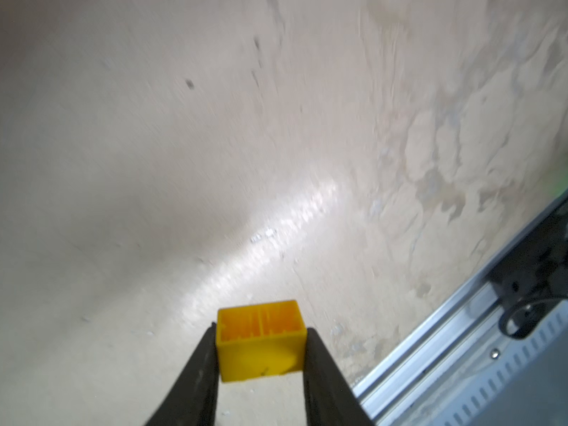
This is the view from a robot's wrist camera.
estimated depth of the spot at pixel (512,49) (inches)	7
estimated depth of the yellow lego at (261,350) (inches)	3
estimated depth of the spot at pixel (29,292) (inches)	5
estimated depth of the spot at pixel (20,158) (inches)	4
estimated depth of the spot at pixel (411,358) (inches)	8
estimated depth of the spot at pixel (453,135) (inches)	7
